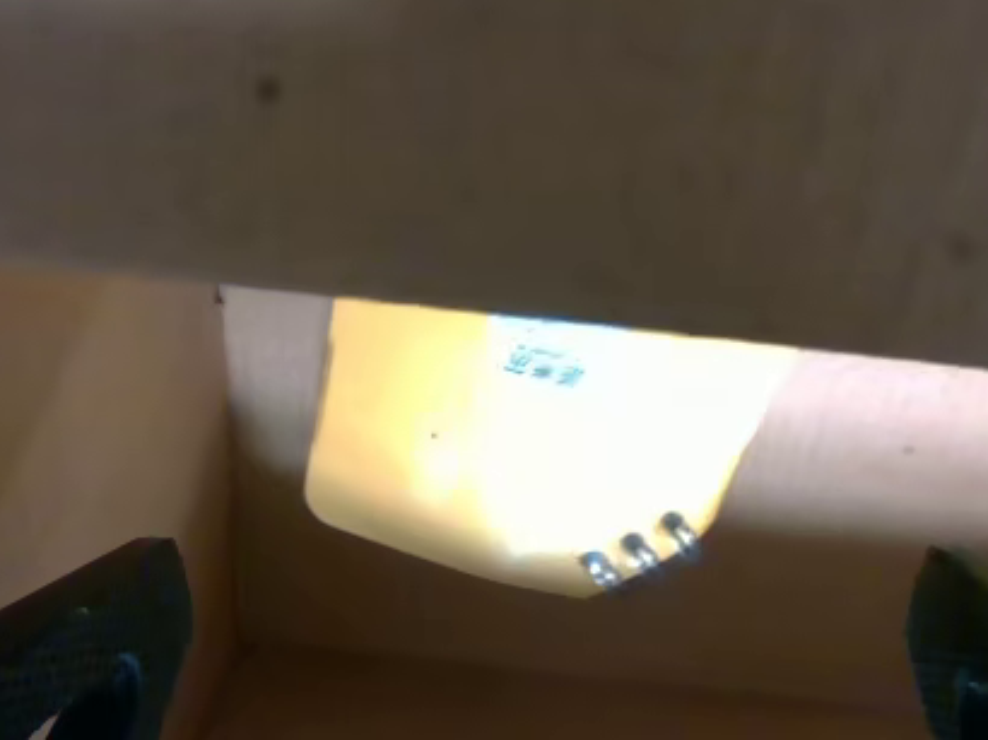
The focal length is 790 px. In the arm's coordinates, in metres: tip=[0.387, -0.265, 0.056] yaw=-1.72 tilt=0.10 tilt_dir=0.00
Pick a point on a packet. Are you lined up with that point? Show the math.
Packet: pixel (531, 451)
Spot straight below the gripper: (540, 404)
Offset right in the picture: about -0.001 m
Offset up in the picture: about -0.010 m
Picture right, in the arm's axes = (cos(yaw), sin(yaw)) = (cos(-1.72), sin(-1.72)) = (-0.149, -0.989)
Picture up, in the arm's axes = (-sin(yaw), cos(yaw)) = (0.989, -0.149)
Move = offset right * picture right + offset up * picture up = -0.001 * (-0.149, -0.989) + (-0.010) * (0.989, -0.149) = (-0.010, 0.002) m
Goal = tip + move = (0.387, -0.265) + (-0.010, 0.002) = (0.377, -0.263) m
Length of the move = sqrt((-0.010)^2 + 0.002^2) = 0.010 m
Lined up (within 0.02 m)? 0.010 < 0.02, so yes
